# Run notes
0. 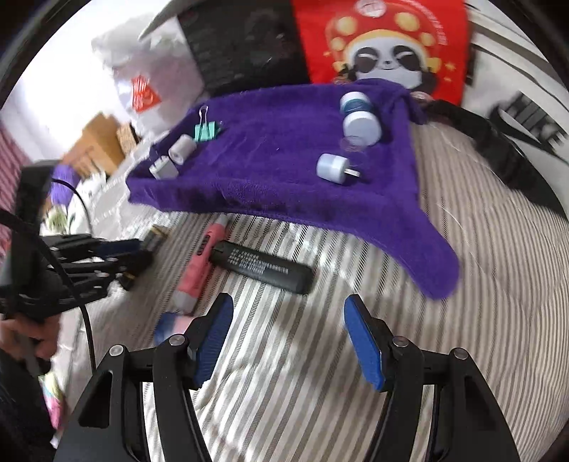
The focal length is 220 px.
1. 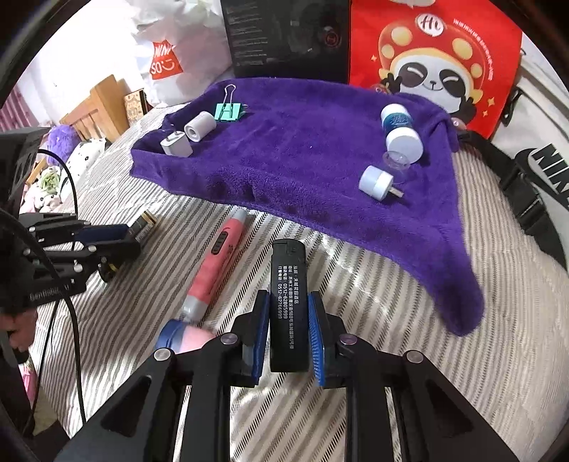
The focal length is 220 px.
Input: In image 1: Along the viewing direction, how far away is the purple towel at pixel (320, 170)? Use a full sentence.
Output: From the lens, the purple towel at pixel (320, 170) is about 187 millimetres away.
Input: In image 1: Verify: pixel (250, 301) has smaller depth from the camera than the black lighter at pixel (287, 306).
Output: no
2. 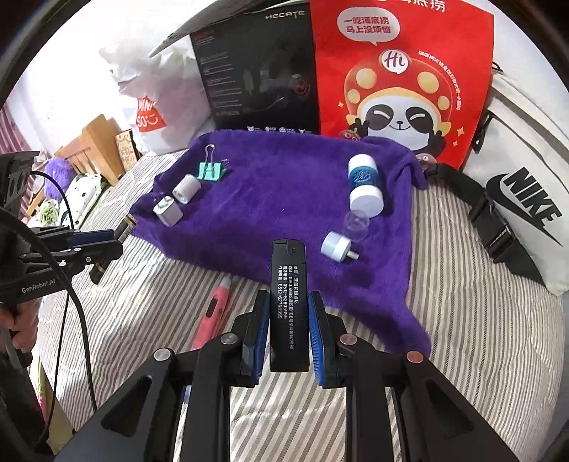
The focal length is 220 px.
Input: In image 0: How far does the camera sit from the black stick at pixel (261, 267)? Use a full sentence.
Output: The image puts the black stick at pixel (261, 267) at a depth of 150 millimetres.
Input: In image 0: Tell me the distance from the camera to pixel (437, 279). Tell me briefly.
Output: The camera is separated from pixel (437, 279) by 109 millimetres.
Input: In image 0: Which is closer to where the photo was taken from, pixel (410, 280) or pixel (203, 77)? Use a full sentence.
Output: Of pixel (203, 77) and pixel (410, 280), the one nearer the lens is pixel (410, 280).
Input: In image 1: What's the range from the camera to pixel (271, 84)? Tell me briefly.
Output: The distance between the lens and pixel (271, 84) is 260 millimetres.
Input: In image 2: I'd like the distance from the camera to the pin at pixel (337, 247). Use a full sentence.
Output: The range from the camera to the pin at pixel (337, 247) is 188 millimetres.
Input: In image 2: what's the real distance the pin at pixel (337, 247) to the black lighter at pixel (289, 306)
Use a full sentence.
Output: The distance of the pin at pixel (337, 247) from the black lighter at pixel (289, 306) is about 90 millimetres.
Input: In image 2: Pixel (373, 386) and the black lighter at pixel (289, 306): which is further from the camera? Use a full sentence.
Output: Between the black lighter at pixel (289, 306) and pixel (373, 386), the one that lies farther from the camera is the black lighter at pixel (289, 306).
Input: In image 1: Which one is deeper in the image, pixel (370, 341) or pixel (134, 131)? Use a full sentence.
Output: Between pixel (370, 341) and pixel (134, 131), the one that lies farther from the camera is pixel (134, 131).
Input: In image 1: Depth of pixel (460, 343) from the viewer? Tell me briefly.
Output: The camera is separated from pixel (460, 343) by 104 millimetres.
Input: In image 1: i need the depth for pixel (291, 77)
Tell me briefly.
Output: Pixel (291, 77) is at a depth of 281 millimetres.
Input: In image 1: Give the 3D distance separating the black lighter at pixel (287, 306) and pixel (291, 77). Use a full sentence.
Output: Pixel (291, 77) lies at a distance from the black lighter at pixel (287, 306) of about 344 millimetres.
